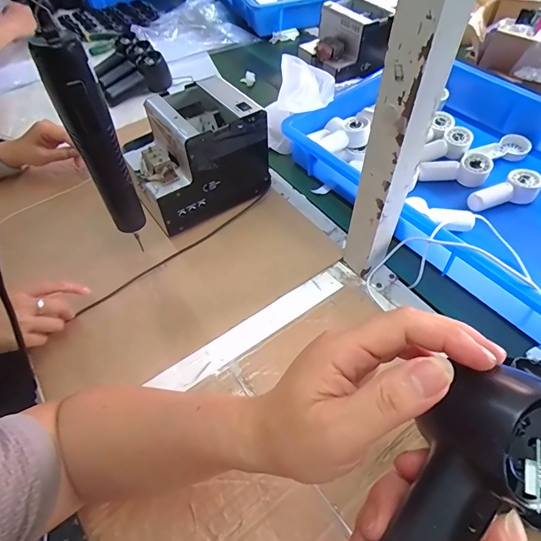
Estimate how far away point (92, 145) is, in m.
0.330
